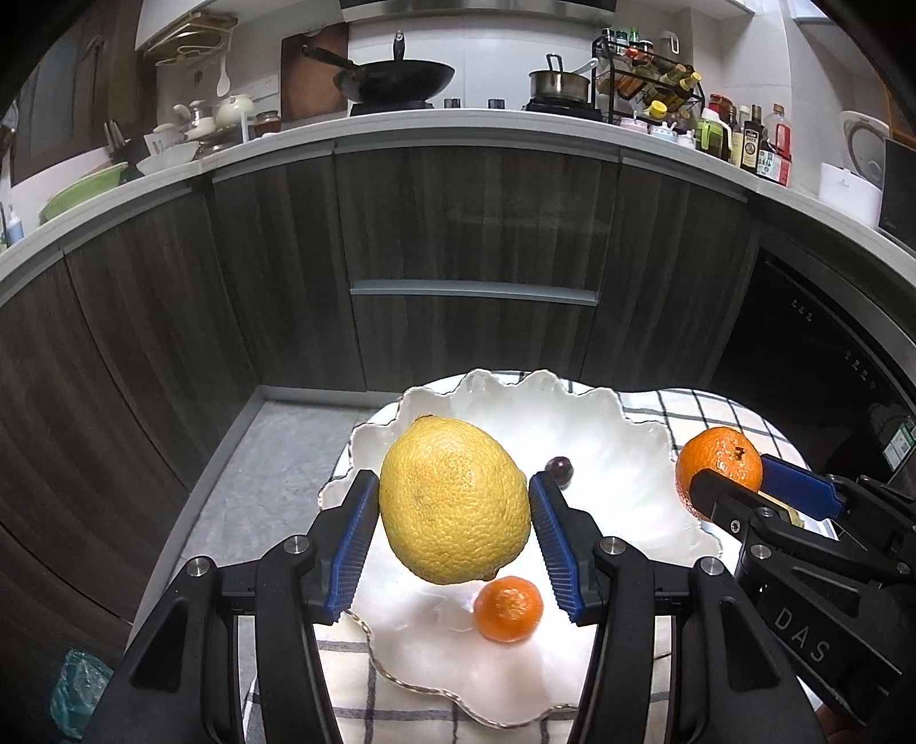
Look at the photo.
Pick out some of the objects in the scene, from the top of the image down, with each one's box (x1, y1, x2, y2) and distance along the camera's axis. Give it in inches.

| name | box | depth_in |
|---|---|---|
| white scalloped bowl | [319, 370, 721, 727] | 7.4 |
| dark red grape | [544, 457, 574, 489] | 11.4 |

